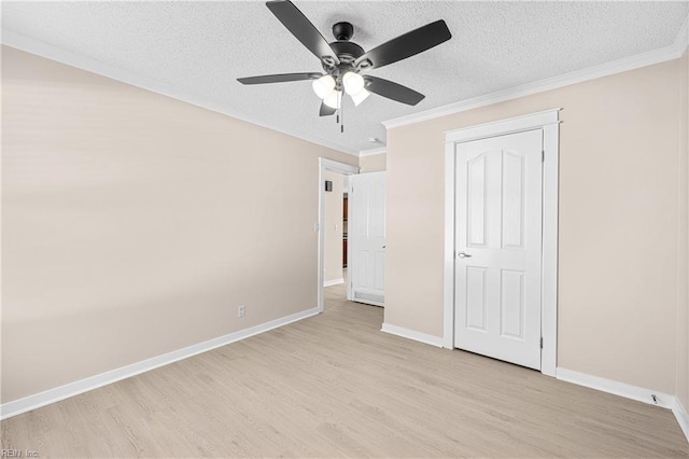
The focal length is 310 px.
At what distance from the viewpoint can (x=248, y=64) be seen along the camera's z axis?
2371mm

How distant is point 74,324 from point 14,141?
1324 millimetres

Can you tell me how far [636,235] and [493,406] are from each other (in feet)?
5.35

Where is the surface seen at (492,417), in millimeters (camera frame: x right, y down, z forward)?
(983, 1247, 2059)

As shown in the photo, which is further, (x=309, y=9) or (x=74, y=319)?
(x=74, y=319)

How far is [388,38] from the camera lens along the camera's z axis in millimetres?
2037

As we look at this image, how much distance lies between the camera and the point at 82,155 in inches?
91.7

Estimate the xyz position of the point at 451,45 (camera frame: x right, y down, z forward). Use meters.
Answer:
(0.73, -1.26, 2.12)

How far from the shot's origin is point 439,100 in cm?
307

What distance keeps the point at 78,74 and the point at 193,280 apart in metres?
1.87

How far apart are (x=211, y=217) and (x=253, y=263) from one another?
73 cm

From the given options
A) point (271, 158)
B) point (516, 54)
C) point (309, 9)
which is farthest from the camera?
point (271, 158)

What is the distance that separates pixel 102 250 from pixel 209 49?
5.69ft

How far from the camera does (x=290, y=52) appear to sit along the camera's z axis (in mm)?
2215

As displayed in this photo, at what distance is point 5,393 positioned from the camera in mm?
2021

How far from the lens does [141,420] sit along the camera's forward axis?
6.58ft

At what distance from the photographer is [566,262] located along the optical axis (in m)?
2.55

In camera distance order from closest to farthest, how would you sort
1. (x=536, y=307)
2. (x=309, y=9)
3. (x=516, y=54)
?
(x=309, y=9)
(x=516, y=54)
(x=536, y=307)

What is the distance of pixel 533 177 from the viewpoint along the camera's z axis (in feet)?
8.86

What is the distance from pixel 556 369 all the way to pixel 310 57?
3.17 meters

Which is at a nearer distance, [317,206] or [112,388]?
[112,388]

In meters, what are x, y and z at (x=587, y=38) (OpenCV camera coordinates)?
(1.59, -1.25, 2.03)

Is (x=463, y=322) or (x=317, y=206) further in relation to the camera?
(x=317, y=206)
